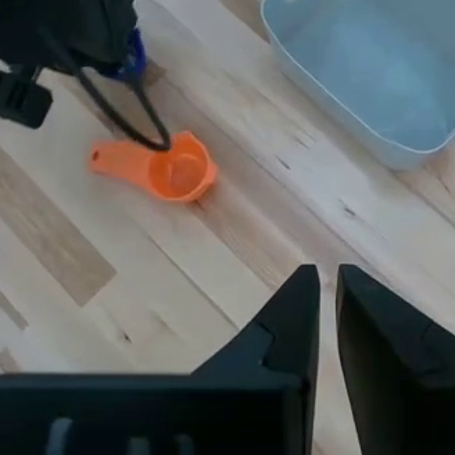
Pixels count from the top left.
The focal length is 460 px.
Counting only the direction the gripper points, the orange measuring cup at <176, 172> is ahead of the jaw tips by 32.1 centimeters.
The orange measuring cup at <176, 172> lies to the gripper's left.
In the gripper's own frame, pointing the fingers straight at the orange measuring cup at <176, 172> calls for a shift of 11.7 centimeters left and 6.4 centimeters down.
